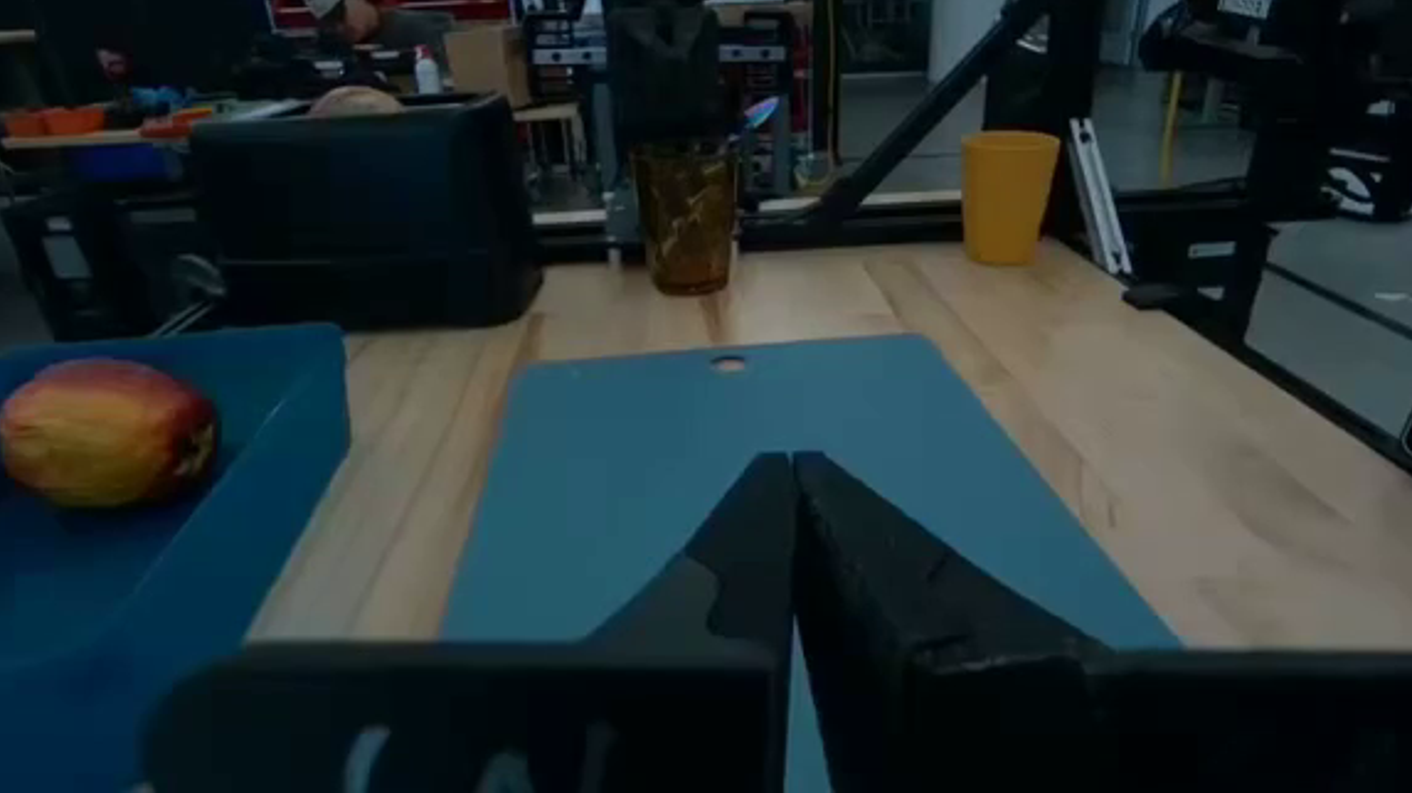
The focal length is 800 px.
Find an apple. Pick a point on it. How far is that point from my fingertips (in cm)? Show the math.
Where the fingertips would meet: pixel (803, 497), depth ≈ 11.0 cm
Apple: pixel (109, 424), depth ≈ 38.4 cm
Ahead = object depth − fingertip depth = 38.4 − 11.0 = 27.4 cm
Right of the fingertips ≈ -31.1 cm
Down from the fingertips ≈ 1.4 cm
Distance = √(ahead² + right² + down²) = √(27.4² + (-31.1)² + 1.4²) = 41.5 cm
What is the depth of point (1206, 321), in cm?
57.5
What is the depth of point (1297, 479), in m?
0.40
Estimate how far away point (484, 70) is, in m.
2.65
